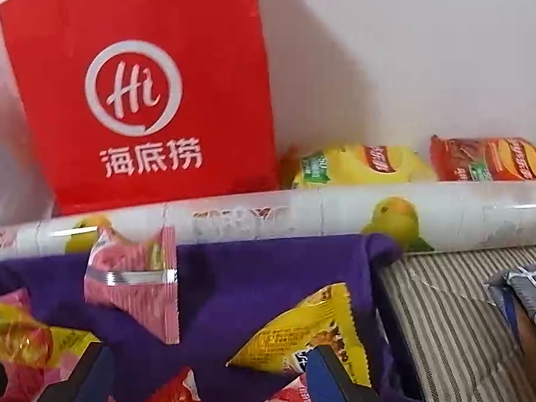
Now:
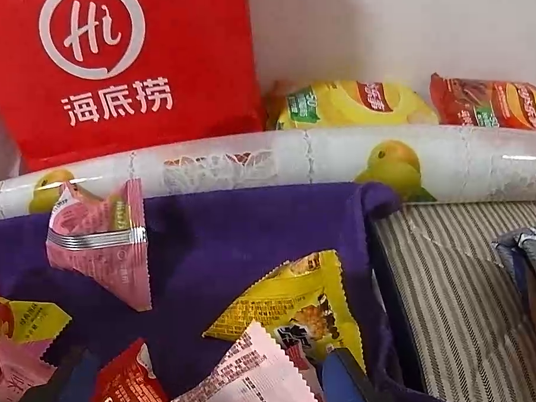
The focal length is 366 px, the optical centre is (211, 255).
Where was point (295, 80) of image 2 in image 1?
[309, 144]
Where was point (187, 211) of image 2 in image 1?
[212, 258]
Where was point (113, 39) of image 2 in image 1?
[152, 101]
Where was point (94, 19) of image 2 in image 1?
[136, 81]
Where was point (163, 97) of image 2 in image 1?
[193, 156]
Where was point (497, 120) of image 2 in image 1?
[490, 174]
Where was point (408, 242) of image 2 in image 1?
[409, 287]
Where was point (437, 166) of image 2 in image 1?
[434, 217]
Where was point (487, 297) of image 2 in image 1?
[480, 332]
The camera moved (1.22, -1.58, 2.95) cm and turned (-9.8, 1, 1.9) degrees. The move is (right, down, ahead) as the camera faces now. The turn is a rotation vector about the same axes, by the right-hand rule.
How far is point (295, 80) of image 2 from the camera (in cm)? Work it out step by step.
Same point in image 1: (309, 144)
Lens distortion: too large to triangulate
Depth by eye ≈ 33.7 cm
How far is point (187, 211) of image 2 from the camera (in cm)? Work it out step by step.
Same point in image 1: (212, 258)
Lens distortion: small
Without the rotation = (212, 258) rotated by (9.8, -1, -1.9) degrees = (205, 195)
Parallax in x = 205 − 187 = 18 px
Pixels from centre = 205 − 211 = -6 px
Depth = (focal length × move right − pixels from centre × move ahead) ÷ parallax = (366 × 1.22 − (-6) × 2.95) ÷ 18 = (446.52 − (-17.7)) ÷ 18 = 464.22 ÷ 18 = 25.8 cm
